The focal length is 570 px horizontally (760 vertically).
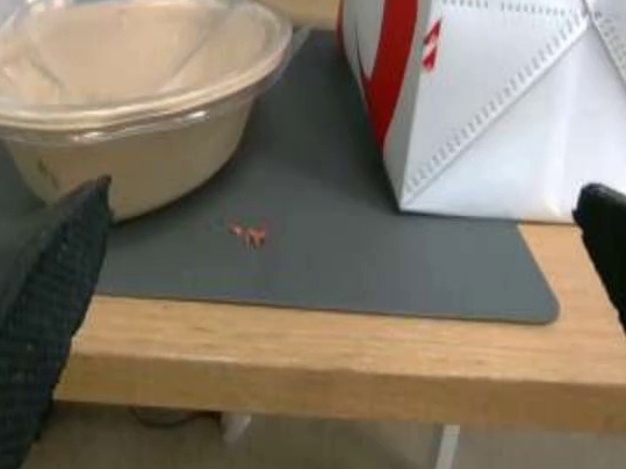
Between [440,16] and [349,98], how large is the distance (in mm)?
179

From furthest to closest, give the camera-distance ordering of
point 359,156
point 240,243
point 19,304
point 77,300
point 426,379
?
point 359,156, point 240,243, point 426,379, point 77,300, point 19,304

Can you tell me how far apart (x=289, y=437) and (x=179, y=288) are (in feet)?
3.351

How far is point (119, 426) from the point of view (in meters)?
1.215

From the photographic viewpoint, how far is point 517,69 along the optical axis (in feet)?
1.012

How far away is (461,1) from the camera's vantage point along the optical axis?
0.290 metres

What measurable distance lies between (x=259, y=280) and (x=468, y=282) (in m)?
0.106

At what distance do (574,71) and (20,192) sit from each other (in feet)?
1.056

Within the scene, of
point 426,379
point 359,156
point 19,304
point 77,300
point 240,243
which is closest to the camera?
point 19,304

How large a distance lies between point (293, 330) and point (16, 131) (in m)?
0.140

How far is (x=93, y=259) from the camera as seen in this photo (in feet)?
0.361

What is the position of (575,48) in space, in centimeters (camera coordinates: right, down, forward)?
(14.5, -7.8, 31.0)

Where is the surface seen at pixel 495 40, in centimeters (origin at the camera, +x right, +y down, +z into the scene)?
(9.8, -7.9, 30.1)

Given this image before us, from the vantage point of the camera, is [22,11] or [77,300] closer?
[77,300]

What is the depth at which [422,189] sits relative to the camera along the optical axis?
32.9cm

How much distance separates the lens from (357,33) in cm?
41.9

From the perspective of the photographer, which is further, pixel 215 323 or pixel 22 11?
pixel 22 11

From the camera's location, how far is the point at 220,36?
0.373 m

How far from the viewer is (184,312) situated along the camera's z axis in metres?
0.258

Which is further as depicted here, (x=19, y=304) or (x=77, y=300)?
(x=77, y=300)

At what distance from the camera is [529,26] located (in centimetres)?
30.1

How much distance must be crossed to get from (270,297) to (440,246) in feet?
0.336

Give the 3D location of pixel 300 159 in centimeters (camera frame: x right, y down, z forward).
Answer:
(-0.9, -3.8, 37.7)
